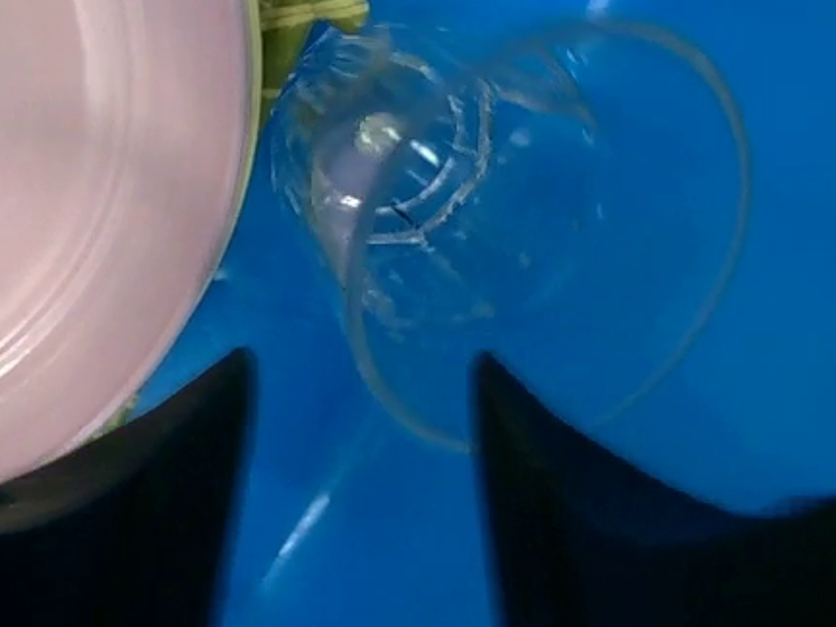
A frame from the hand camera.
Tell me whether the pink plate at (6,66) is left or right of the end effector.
My answer: left.
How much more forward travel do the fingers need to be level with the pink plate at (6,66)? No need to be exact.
Still 5 centimetres.
